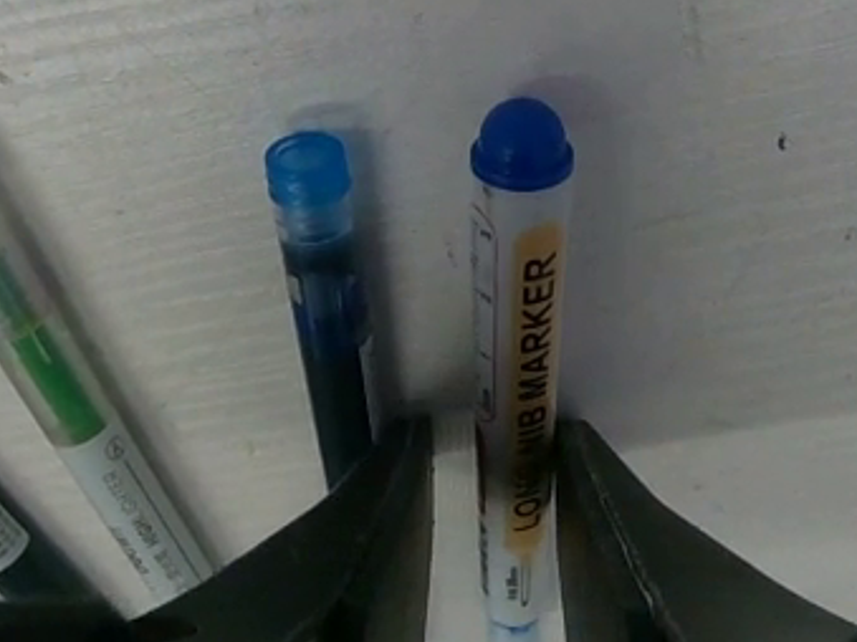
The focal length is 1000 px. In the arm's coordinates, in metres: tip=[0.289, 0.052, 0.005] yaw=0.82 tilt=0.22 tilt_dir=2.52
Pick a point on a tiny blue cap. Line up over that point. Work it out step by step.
Tiny blue cap: at (309, 175)
Where the gripper would land: (491, 393)
Gap right in the picture ≈ -0.020 m
Gap up in the picture ≈ 0.045 m
Picture right, in the arm's axes = (cos(yaw), sin(yaw)) = (cos(0.82), sin(0.82)) = (0.682, 0.731)
Picture up, in the arm's axes = (-sin(yaw), cos(yaw)) = (-0.731, 0.682)
Move = gap right × picture right + gap up × picture up = -0.020 × (0.682, 0.731) + 0.045 × (-0.731, 0.682) = (-0.047, 0.016) m
Target = tip + move = (0.289, 0.052) + (-0.047, 0.016) = (0.242, 0.068) m
Distance to move = √((-0.047)² + 0.016²) = 0.050 m
Lined up before the move (within 0.02 m)? 0.050 ≥ 0.02, so no
